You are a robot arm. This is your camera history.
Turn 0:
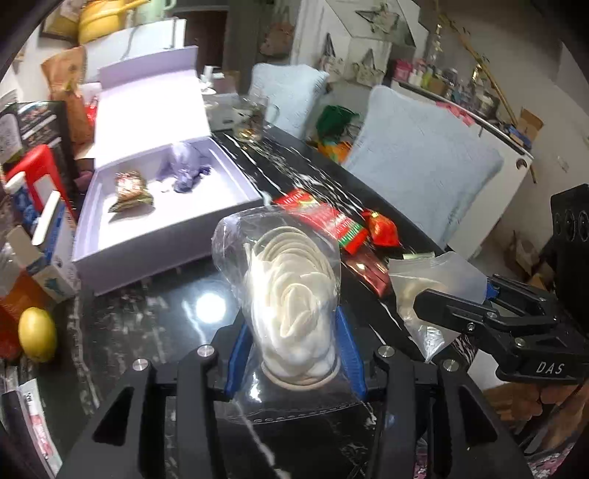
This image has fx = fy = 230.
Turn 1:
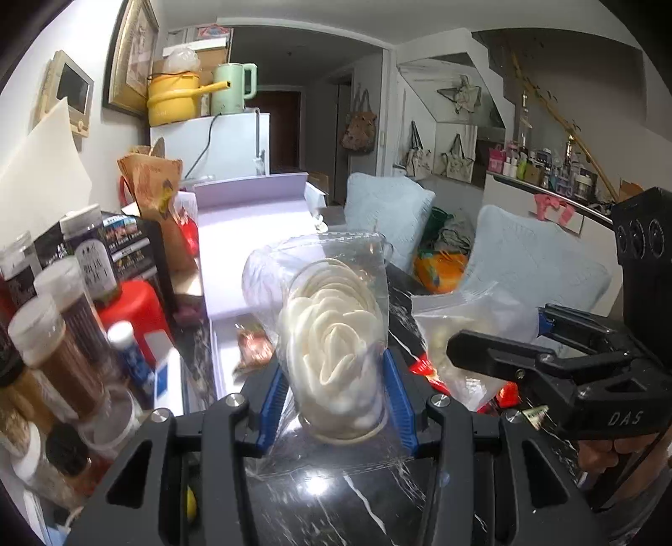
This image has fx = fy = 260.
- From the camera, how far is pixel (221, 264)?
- 40.7 centimeters
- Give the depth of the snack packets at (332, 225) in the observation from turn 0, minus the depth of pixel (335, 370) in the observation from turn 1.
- 20.3 centimeters
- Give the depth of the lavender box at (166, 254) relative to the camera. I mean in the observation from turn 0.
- 21.1 centimeters
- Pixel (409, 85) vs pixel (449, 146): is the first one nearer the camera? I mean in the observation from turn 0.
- no
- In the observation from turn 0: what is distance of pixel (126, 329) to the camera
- 16.8 centimeters
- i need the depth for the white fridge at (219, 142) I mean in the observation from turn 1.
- 84.2 centimeters
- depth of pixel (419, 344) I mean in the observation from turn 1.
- 42.2 centimeters
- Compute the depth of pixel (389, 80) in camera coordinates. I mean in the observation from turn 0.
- 187.8 centimeters
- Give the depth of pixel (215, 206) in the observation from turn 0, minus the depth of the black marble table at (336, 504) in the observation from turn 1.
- 10.8 centimeters
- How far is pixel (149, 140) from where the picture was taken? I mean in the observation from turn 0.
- 29.9 centimeters
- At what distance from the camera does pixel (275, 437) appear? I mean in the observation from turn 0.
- 13.2 centimeters
